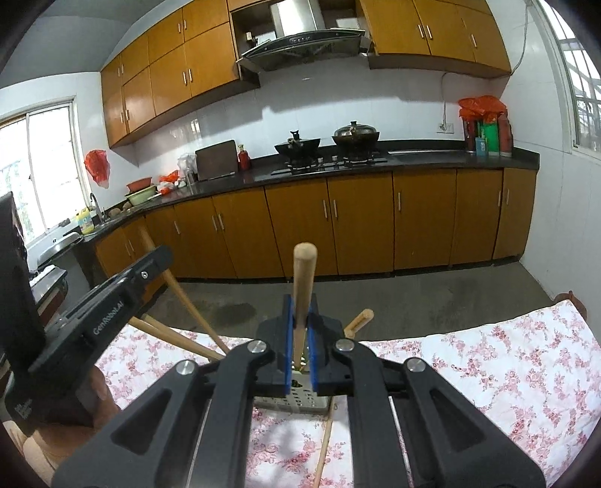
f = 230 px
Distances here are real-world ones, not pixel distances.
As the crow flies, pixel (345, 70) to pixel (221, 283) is 7 feet.
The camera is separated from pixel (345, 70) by 5 feet.
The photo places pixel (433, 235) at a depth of 4 feet.
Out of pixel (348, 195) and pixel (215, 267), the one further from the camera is pixel (215, 267).
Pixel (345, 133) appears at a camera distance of 4 feet.
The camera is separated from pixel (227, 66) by 4 feet.
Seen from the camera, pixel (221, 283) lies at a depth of 6 feet.
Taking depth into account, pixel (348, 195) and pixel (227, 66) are 4 feet apart.
